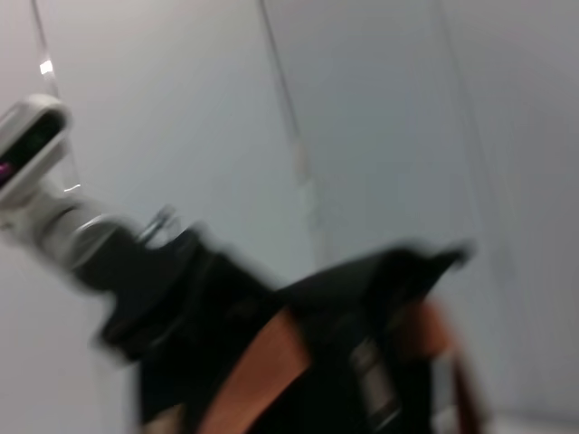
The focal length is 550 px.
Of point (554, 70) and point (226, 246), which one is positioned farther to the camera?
point (226, 246)

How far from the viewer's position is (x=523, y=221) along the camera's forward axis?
2.447ft

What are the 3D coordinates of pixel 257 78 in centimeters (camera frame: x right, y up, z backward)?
(-7.4, 27.0, -105.8)

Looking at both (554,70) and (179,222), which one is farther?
(179,222)

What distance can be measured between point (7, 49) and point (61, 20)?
0.10m

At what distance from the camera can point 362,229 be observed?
3.234ft

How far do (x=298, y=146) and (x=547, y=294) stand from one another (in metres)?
0.53

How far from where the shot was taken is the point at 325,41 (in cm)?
96.6

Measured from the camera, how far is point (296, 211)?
1.06 meters

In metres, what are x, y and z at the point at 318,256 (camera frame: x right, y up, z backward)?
(0.045, -0.075, -1.063)

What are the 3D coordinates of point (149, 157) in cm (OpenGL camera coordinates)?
(-24.9, 10.3, -93.7)

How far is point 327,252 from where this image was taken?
1.05 metres

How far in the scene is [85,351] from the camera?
84.9cm

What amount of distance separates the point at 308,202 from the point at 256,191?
10.8 centimetres

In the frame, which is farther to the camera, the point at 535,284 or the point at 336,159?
the point at 336,159

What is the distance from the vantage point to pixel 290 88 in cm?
106.1

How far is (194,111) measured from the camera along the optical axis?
988mm

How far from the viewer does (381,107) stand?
2.980ft

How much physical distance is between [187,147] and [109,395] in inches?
16.86

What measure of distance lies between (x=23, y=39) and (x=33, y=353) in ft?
1.59

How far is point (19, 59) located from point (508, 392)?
0.89 m
